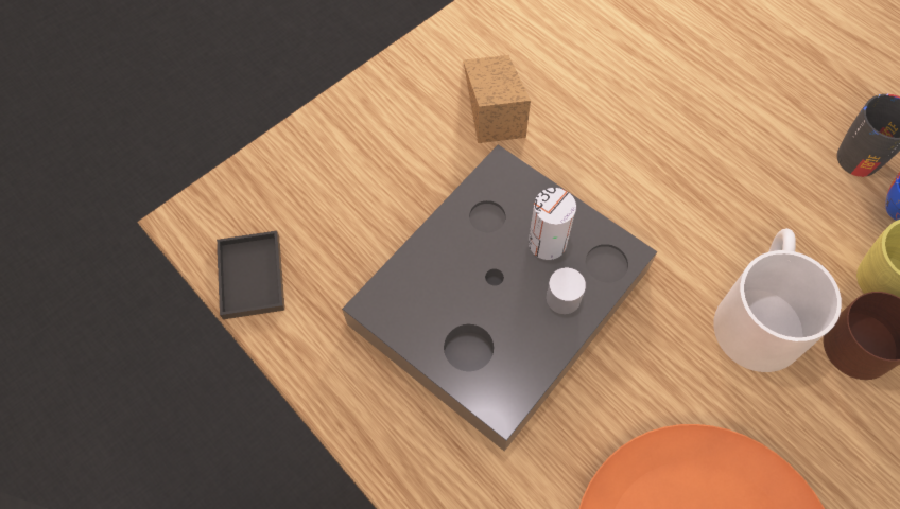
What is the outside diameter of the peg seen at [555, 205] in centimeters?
3.4

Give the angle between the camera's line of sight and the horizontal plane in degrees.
64

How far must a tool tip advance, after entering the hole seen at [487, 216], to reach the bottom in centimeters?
0.5

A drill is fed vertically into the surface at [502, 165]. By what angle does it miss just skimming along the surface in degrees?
90

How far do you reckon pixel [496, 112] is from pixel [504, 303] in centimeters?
19.1

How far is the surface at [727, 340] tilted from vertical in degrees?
0

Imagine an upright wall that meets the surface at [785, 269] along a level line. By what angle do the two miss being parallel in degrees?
0

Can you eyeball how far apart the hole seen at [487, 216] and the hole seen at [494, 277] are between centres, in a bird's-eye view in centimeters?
6.0

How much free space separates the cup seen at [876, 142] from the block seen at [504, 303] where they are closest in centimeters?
22.2

